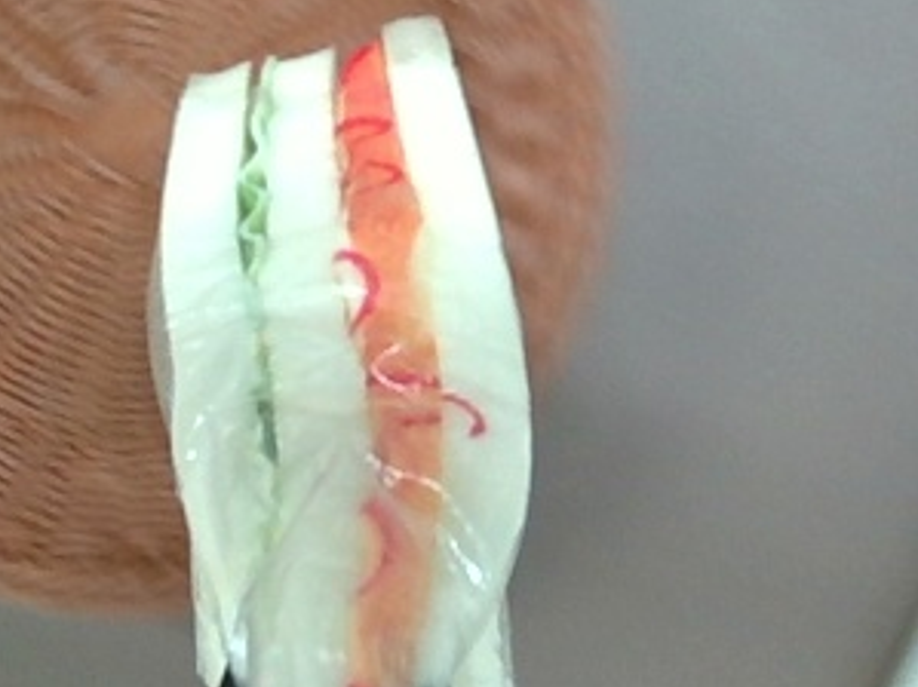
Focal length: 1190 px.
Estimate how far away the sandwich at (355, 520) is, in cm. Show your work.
Physical span ≈ 4.2 cm
Endpoints: (191, 542), (526, 498)
Span in the image = √((526 − 191)² + (542 − 498)²) = 338 px
Distance = focal length × physical span ÷ span in the image = 1190 × 4.2 ÷ 338 = 14.8 cm
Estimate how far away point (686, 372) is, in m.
0.409
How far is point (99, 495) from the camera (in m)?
0.389
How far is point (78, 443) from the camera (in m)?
0.400
